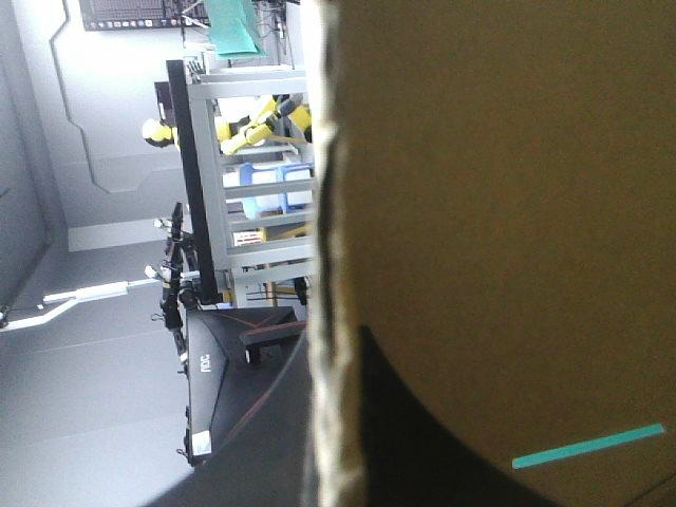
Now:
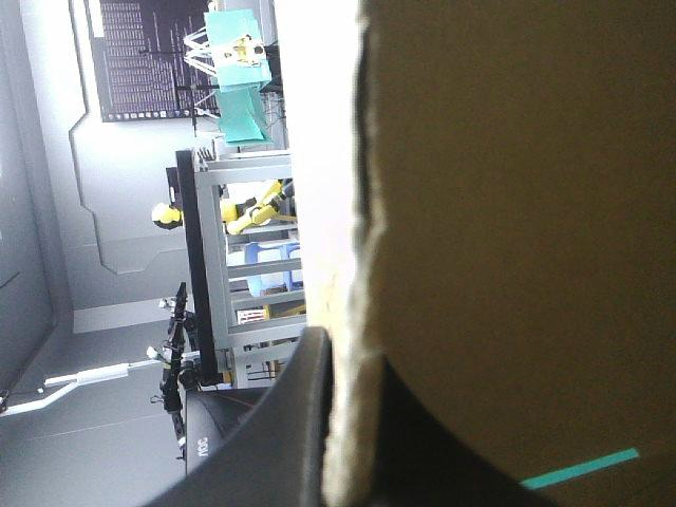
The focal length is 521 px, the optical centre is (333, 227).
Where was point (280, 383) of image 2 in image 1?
on the gripper
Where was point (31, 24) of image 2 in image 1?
out of view
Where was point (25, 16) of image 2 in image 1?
out of view
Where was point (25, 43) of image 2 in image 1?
out of view
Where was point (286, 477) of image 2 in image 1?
on the gripper
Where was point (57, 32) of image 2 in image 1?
out of view
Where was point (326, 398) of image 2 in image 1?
on the gripper
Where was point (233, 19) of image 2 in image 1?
out of view
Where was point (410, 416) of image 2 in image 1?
on the gripper
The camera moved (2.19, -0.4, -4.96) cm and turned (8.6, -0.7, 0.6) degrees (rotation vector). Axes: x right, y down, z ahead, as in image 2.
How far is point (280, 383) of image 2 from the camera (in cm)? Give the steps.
Same point in image 1: it moves with the camera, so can't triangulate
Depth ≈ 9.0 cm
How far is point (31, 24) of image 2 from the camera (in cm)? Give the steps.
Same point in image 1: out of view, so can't triangulate
Depth ≈ 415.5 cm
